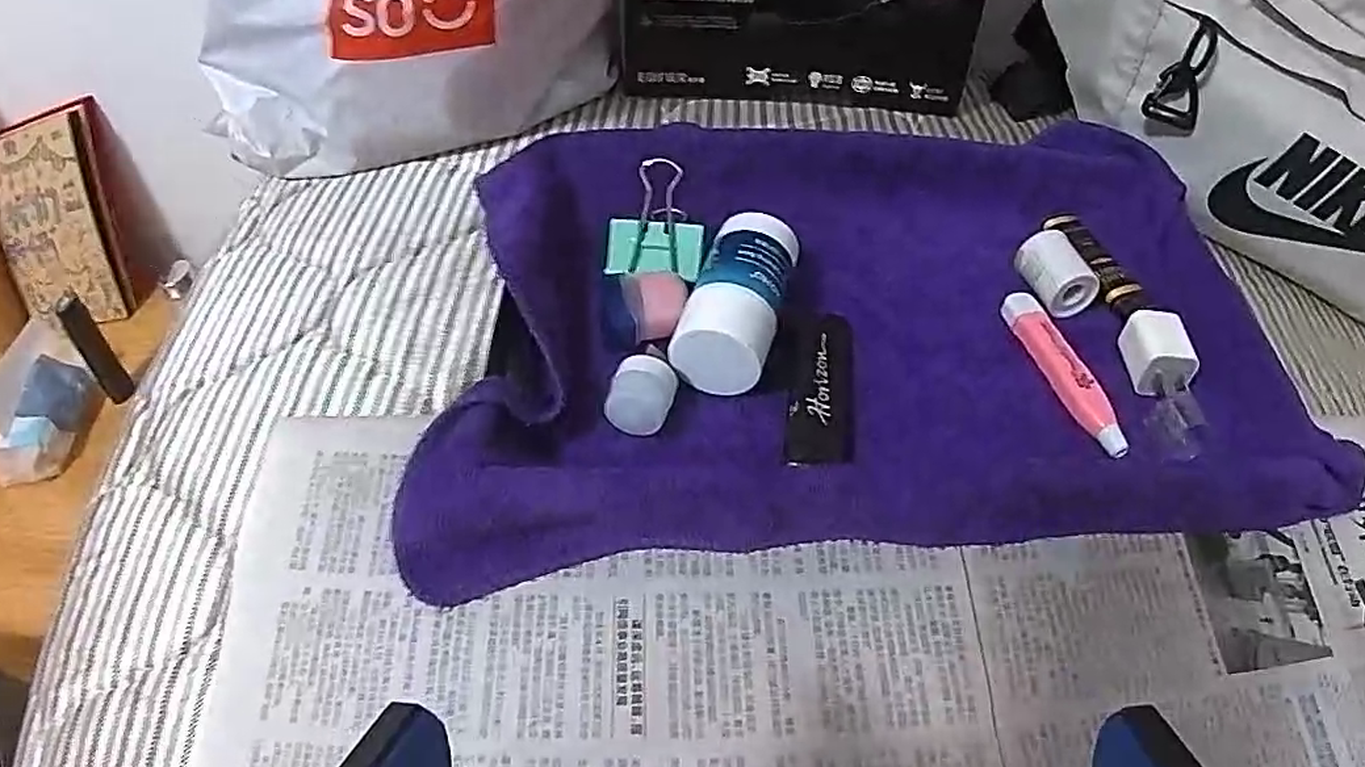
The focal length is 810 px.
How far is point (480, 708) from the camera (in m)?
0.240
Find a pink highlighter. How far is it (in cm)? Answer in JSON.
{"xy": [1029, 323], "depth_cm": 33.6}
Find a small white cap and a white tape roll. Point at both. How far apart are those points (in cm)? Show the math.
Small white cap: at (641, 394), depth ≈ 28.8 cm
White tape roll: at (1050, 263), depth ≈ 34.3 cm
Offset in the image plane ≈ 18.7 cm
Depth offset = 34.3 - 28.8 = 5.5 cm
Total distance = √(offset in the image plane² + depth offset²) = √(18.7² + 5.5²) = 19.5 cm
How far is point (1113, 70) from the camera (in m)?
0.385
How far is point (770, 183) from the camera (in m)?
0.380
